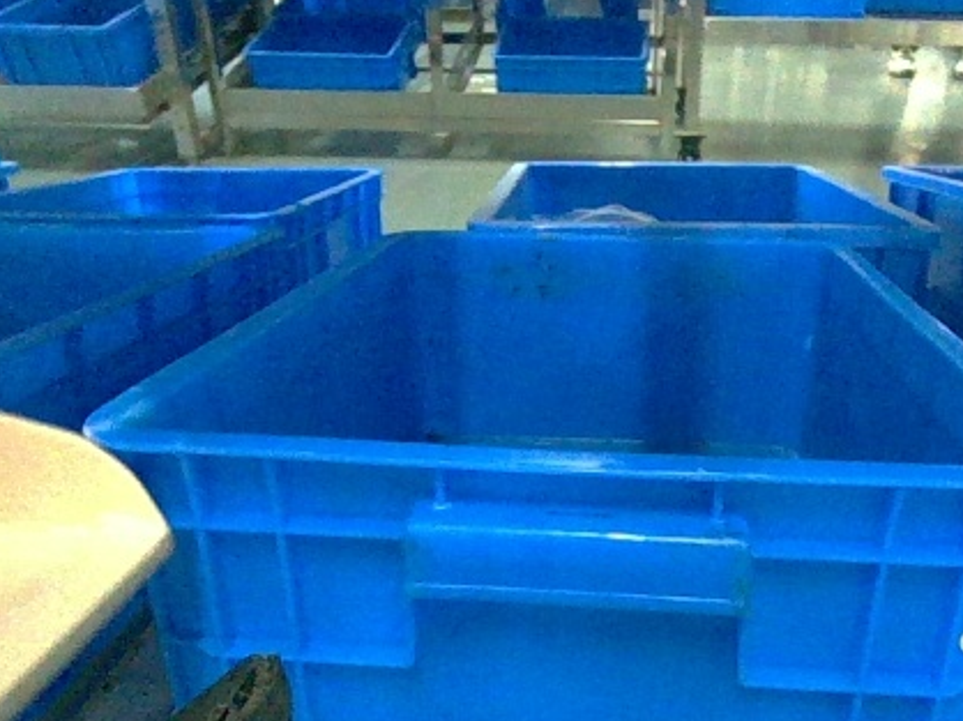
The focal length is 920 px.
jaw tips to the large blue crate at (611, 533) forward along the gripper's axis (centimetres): 15
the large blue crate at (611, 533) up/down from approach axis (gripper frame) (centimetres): down: 8
